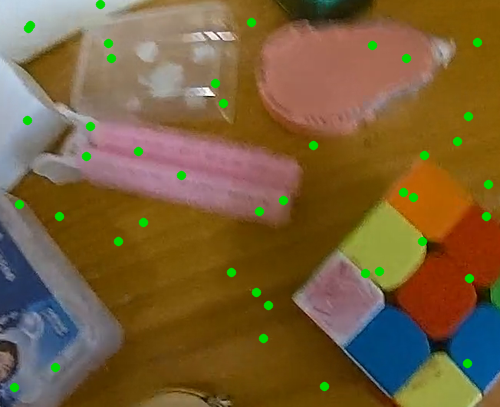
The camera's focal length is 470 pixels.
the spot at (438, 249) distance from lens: 0.117 metres
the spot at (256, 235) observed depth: 0.182 metres
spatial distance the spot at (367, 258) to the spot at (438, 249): 0.020 metres
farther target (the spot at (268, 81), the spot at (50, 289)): the spot at (268, 81)
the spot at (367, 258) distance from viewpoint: 0.119 metres
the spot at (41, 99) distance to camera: 0.188 metres
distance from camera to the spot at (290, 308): 0.173 metres
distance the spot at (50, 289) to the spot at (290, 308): 0.089 metres
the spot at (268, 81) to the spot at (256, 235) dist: 0.061 metres
